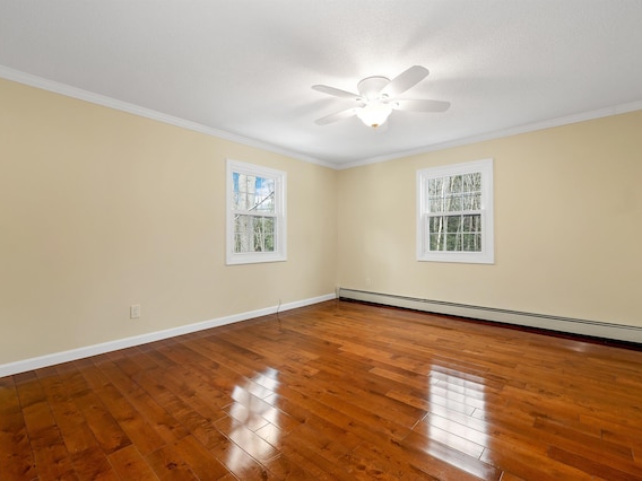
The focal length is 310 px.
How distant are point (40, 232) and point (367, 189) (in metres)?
4.36

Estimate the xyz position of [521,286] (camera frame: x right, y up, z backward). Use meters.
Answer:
(2.55, -0.58, -3.97)

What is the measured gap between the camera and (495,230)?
13.7 feet

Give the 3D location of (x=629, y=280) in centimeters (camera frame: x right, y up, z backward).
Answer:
(329, -43, -333)

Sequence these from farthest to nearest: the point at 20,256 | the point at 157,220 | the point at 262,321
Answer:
the point at 262,321 > the point at 157,220 > the point at 20,256

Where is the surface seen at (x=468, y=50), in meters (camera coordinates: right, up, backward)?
(1.09, 1.41, -2.31)

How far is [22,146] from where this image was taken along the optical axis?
2.64m

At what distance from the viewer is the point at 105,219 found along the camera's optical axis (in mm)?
3084

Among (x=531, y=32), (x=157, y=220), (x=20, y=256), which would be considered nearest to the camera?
(x=531, y=32)

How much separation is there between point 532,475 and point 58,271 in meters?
3.72

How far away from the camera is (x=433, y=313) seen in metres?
4.67

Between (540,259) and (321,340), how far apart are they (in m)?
2.86

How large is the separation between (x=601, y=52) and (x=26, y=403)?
15.9 feet

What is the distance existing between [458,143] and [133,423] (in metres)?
4.74

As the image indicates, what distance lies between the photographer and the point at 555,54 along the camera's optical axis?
2374 mm

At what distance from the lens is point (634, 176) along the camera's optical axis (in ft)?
10.9

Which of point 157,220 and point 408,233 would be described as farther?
point 408,233

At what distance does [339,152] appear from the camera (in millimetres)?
5072

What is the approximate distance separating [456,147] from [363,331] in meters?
2.92

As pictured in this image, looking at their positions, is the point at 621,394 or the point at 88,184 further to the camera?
the point at 88,184

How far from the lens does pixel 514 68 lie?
8.42 feet

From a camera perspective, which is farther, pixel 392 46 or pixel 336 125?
pixel 336 125

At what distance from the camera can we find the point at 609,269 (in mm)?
3434
